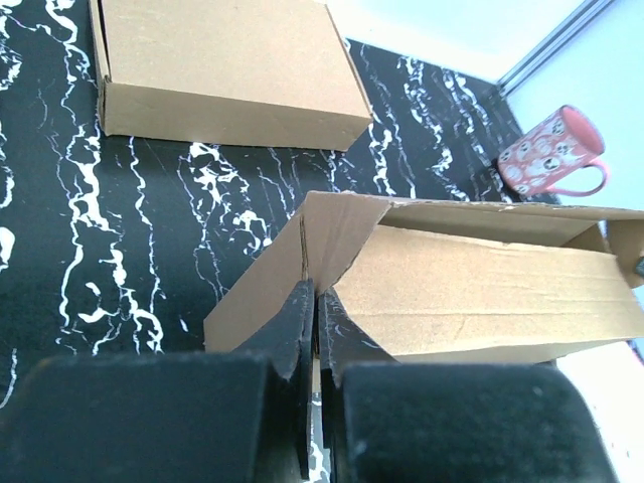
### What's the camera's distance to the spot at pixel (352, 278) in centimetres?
Around 17.2cm.

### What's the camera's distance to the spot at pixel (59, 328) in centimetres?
Around 26.1cm.

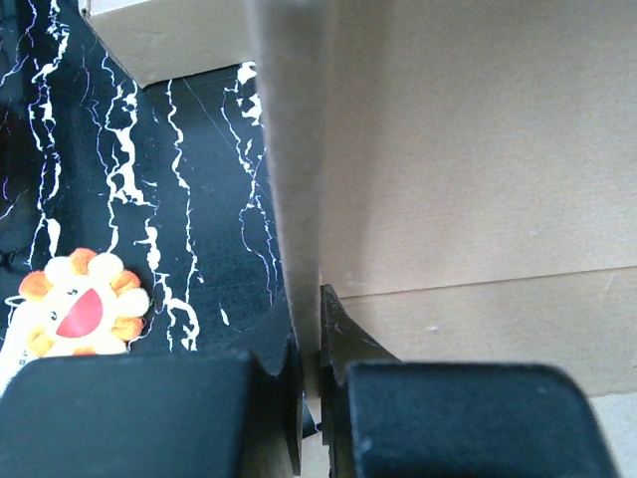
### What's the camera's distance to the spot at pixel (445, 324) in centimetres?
Around 19.9cm.

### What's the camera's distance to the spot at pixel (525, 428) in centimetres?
Around 3.0cm.

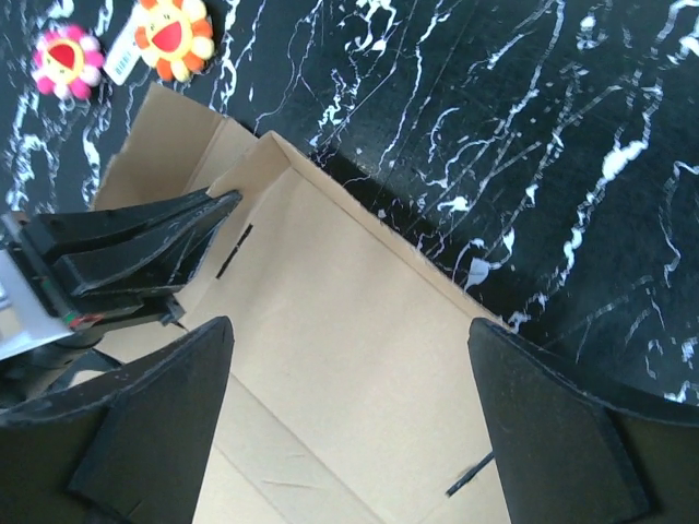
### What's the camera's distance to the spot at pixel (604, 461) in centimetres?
Around 6.8cm.

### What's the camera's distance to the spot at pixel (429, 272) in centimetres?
Around 30.0cm.

